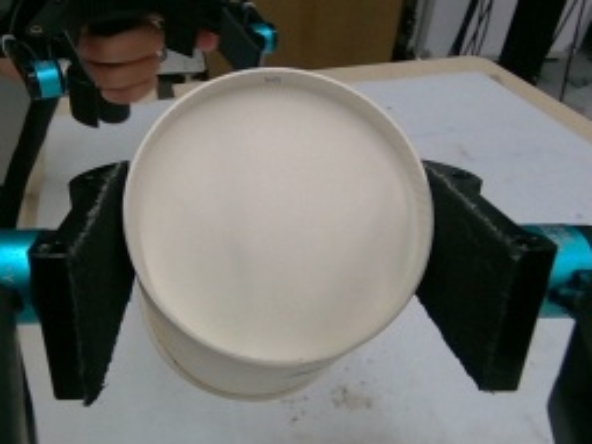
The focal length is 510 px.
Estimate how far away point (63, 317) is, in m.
0.076
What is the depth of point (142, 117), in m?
0.515
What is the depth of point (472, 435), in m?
0.247
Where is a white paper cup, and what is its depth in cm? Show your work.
Position in the image: (279, 198)
Endpoints: (179, 103), (355, 346)
Apparent size = √((355 − 179)² + (346 − 103)²) = 300 px
True size ≈ 5.6 cm
Distance = focal length × true size / apparent size = 510 × 5.6 / 300 = 9.5 cm
